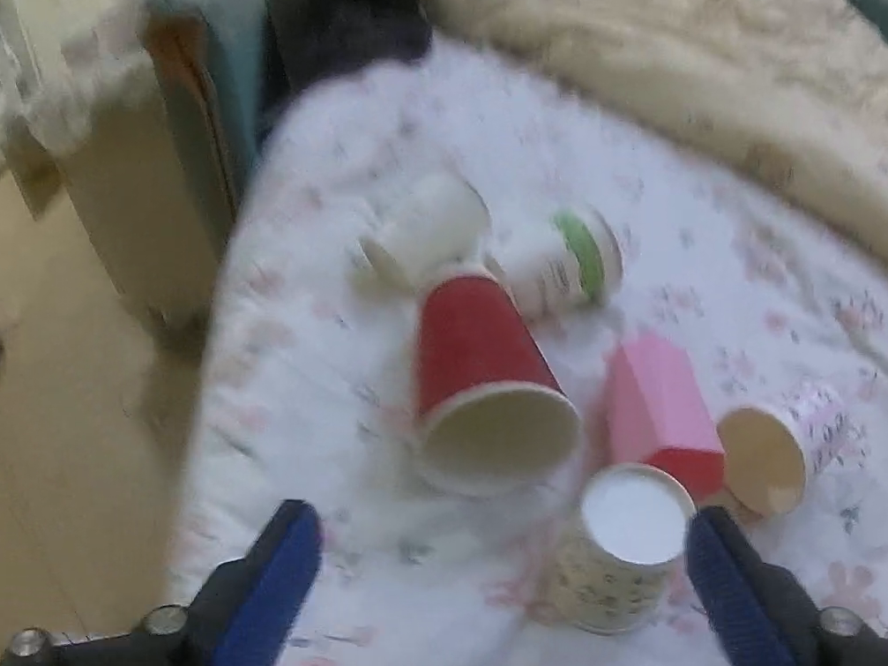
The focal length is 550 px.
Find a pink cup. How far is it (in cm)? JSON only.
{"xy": [662, 409], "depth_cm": 28.5}
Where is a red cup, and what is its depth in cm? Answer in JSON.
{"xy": [486, 374], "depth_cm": 26.1}
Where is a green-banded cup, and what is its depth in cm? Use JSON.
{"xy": [565, 259], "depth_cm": 36.8}
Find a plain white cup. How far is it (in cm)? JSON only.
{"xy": [424, 228], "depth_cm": 38.0}
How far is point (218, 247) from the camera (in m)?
0.552
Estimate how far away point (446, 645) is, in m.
0.242
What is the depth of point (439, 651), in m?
0.239
